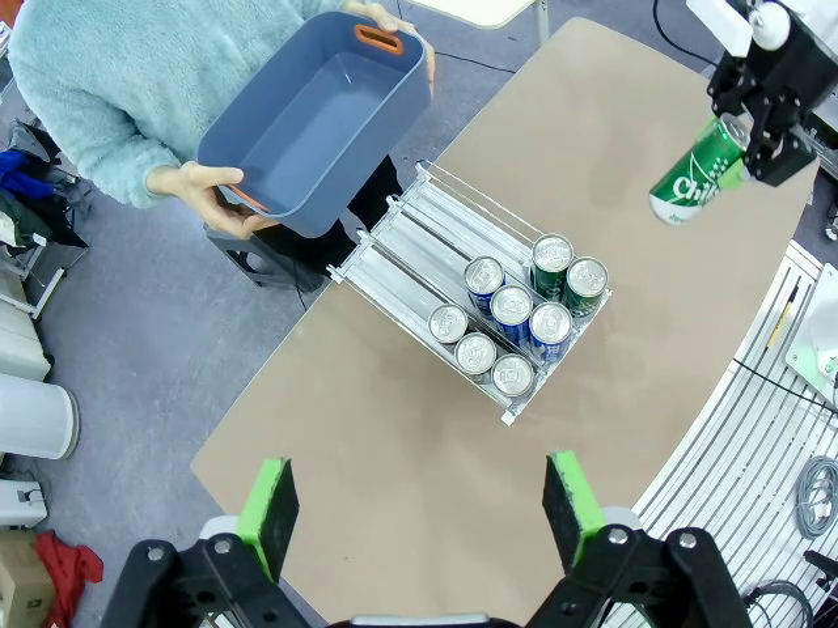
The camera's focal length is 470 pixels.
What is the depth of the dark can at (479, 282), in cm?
59.1
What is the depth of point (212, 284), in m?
1.92
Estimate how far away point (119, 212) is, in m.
2.22
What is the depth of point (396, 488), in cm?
67.5
